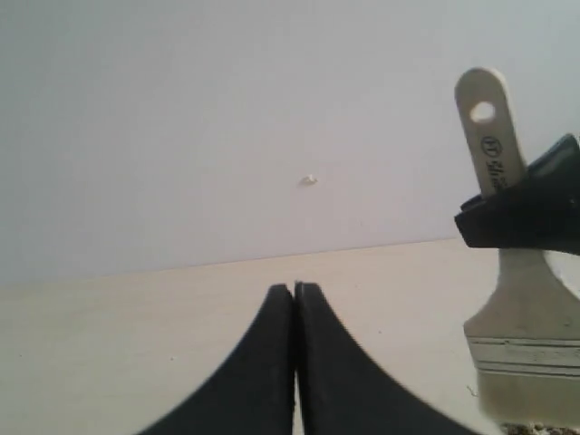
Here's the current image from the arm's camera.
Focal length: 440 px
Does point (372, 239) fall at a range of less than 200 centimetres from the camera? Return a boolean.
true
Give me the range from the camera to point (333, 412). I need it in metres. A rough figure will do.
Point (333, 412) sits about 0.06 metres away.
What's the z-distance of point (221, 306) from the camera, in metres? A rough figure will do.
Estimated at 0.59 metres.
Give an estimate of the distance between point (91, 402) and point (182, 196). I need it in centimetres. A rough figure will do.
I'd say 30 centimetres.
